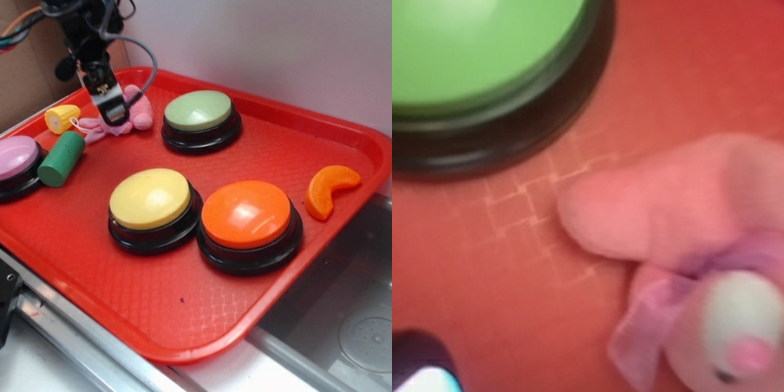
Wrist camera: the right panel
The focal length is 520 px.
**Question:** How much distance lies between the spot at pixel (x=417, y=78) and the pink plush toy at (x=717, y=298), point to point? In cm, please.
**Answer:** about 7.2 cm

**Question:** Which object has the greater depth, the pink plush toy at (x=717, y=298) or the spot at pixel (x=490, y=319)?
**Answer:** the spot at pixel (x=490, y=319)

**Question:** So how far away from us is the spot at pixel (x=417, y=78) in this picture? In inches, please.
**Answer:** about 4.0 in

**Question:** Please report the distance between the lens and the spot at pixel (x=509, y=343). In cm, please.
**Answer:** about 12.2 cm

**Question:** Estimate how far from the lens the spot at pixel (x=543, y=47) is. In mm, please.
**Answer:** about 104 mm

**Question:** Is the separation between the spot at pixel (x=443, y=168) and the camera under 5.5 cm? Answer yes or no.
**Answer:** no

